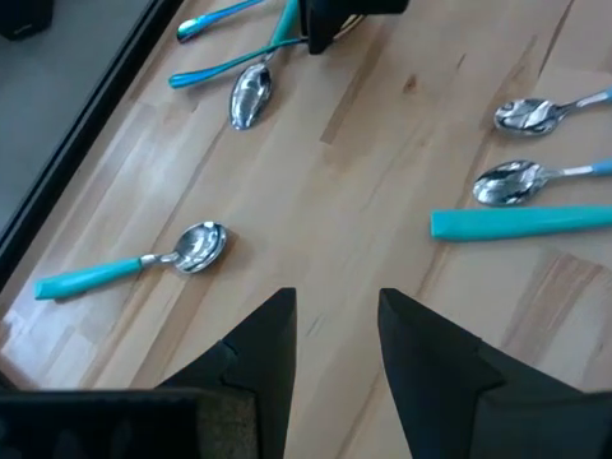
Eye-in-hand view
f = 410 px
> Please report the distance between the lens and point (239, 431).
4.8 centimetres
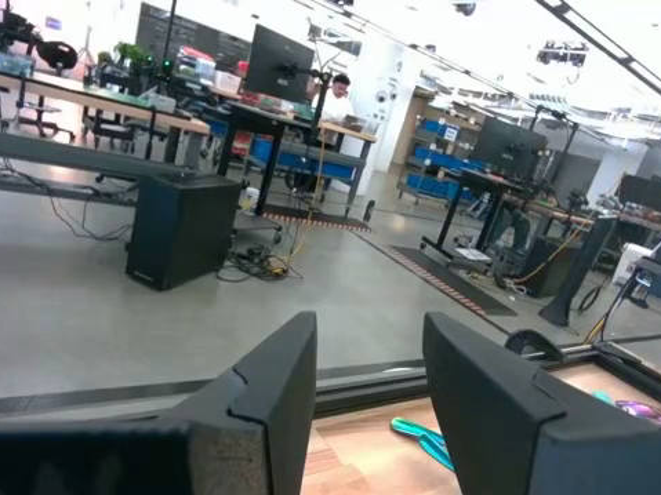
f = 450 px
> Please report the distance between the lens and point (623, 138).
488.8 centimetres
